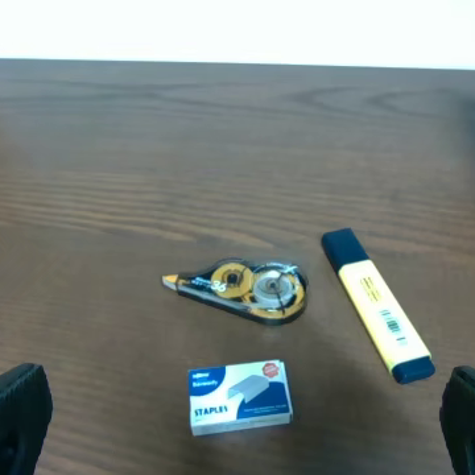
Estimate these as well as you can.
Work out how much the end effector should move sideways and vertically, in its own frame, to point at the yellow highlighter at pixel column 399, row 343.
You'd move 89 millimetres right and 88 millimetres down.
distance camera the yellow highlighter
Close to 243 millimetres.
